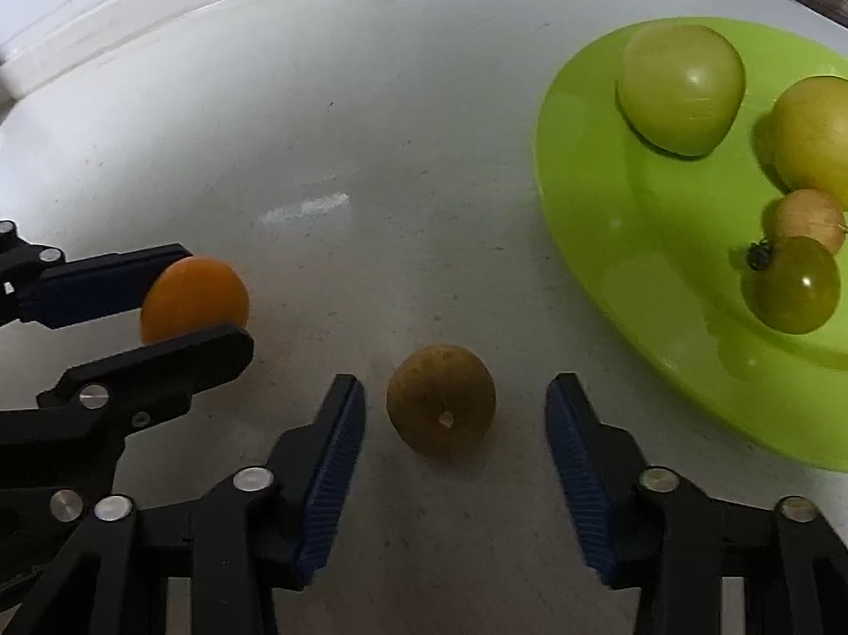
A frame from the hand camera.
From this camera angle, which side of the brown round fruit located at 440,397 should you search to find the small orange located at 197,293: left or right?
left
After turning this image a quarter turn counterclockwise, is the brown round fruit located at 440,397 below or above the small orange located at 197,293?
above
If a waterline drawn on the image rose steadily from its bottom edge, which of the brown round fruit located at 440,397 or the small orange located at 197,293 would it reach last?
the small orange
